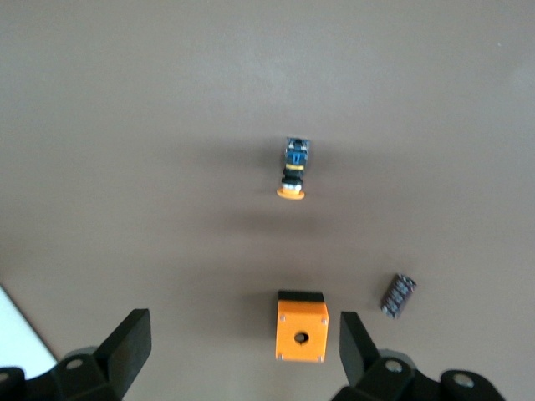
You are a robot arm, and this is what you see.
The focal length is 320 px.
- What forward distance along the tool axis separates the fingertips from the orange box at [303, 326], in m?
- 0.282m
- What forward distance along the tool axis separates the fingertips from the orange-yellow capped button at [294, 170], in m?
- 0.270m
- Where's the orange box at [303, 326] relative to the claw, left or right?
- right
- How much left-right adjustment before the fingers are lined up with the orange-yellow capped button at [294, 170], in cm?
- right: 4.6cm
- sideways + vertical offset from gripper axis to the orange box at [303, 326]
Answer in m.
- right: 0.061m, then down: 0.152m
